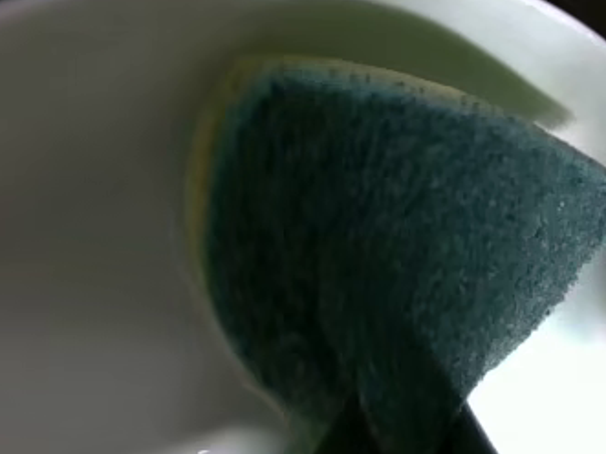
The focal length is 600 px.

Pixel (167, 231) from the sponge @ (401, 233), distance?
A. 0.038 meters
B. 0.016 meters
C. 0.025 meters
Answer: A.
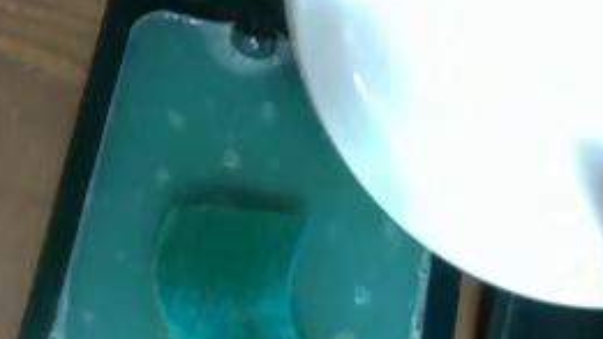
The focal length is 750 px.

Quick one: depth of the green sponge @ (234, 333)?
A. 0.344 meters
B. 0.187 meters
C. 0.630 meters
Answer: A.
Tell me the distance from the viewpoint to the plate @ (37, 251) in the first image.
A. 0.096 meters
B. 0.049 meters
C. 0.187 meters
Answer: A.
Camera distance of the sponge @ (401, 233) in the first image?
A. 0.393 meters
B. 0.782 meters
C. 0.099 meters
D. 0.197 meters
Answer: C.
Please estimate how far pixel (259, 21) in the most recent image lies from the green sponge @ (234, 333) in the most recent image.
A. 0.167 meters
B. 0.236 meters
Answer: A.
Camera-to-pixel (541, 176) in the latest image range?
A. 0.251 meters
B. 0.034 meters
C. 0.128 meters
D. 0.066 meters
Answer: A.
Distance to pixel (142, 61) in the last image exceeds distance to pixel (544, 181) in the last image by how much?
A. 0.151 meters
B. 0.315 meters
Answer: A.
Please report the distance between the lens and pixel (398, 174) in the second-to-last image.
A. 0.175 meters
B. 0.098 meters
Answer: B.
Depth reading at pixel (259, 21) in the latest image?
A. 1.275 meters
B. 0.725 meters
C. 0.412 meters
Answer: C.
